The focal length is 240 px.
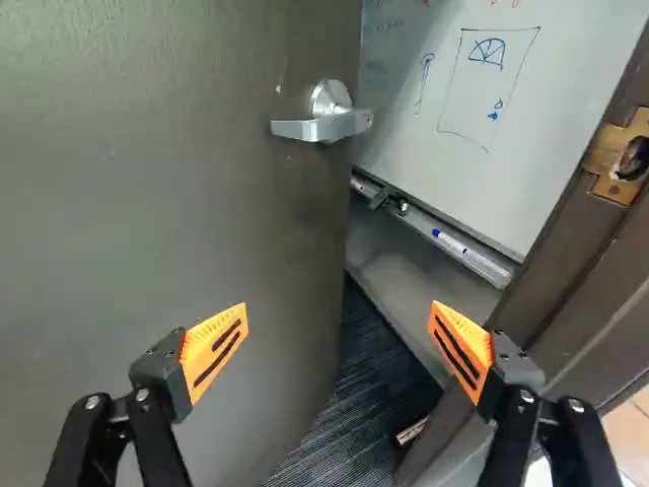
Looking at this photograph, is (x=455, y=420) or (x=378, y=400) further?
(x=378, y=400)

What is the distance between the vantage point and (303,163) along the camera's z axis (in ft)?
1.22

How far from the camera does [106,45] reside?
175mm

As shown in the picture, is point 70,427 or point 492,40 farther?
point 492,40

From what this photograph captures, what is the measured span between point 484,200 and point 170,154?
66.0 centimetres

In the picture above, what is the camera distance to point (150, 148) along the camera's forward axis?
224 millimetres

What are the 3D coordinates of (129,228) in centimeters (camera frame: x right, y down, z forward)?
(-20.1, -2.5, 23.7)

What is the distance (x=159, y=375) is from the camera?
0.10 m

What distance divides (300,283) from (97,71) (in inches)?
15.45

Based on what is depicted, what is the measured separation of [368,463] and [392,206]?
2.927ft

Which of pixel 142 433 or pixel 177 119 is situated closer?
pixel 142 433

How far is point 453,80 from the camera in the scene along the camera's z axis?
59.8 centimetres

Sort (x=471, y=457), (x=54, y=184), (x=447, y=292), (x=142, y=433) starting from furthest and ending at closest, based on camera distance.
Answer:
(x=447, y=292) → (x=471, y=457) → (x=54, y=184) → (x=142, y=433)

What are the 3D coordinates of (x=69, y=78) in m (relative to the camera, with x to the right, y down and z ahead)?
(-0.192, -0.128, 0.168)

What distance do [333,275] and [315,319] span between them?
121 millimetres

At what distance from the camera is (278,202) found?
0.37 m

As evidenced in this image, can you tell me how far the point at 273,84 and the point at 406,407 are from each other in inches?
44.29

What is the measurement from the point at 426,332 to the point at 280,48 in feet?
3.69

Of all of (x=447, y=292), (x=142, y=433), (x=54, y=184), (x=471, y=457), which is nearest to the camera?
(x=142, y=433)

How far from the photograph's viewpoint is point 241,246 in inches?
13.65

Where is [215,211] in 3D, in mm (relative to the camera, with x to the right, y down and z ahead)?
(-144, -52, 297)

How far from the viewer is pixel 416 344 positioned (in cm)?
115.1

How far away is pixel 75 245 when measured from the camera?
0.690 ft
